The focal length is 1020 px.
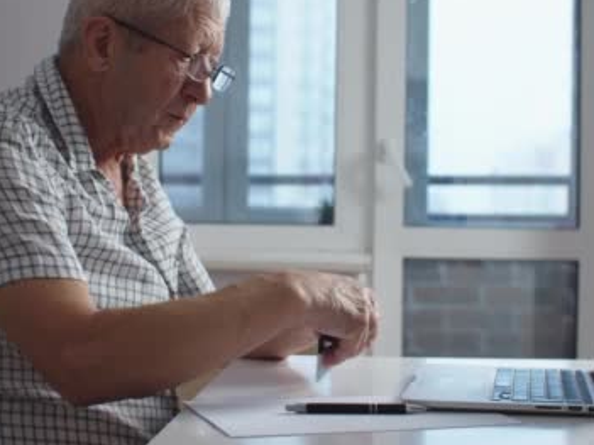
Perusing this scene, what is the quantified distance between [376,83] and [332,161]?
0.23 metres

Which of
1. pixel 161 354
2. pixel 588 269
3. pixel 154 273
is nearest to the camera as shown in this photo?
pixel 161 354

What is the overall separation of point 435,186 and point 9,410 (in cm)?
166

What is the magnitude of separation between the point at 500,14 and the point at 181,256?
4.65 feet

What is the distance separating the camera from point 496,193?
2628mm

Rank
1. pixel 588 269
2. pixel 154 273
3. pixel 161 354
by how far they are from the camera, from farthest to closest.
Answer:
pixel 588 269 > pixel 154 273 > pixel 161 354

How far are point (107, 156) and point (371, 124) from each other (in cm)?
131

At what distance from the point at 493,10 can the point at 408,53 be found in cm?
25

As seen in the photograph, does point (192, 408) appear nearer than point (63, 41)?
Yes

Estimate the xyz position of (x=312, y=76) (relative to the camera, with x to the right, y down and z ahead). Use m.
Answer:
(0.04, -0.38, 2.67)

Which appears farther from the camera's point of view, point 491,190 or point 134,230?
point 491,190

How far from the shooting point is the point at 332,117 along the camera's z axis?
8.74 ft

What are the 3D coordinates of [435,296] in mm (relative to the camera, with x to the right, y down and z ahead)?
(358, 192, 2626)

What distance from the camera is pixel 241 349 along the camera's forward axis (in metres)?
1.10

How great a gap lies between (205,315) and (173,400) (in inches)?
11.2

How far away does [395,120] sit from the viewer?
103 inches

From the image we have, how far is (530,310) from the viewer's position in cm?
263

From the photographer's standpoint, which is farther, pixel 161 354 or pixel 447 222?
pixel 447 222

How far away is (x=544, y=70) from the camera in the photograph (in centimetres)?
262

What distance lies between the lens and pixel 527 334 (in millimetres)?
2635

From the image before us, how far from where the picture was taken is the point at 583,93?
2.59m

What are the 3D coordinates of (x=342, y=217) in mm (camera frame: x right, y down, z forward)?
(119, -13, 2654)

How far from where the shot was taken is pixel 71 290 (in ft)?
3.49
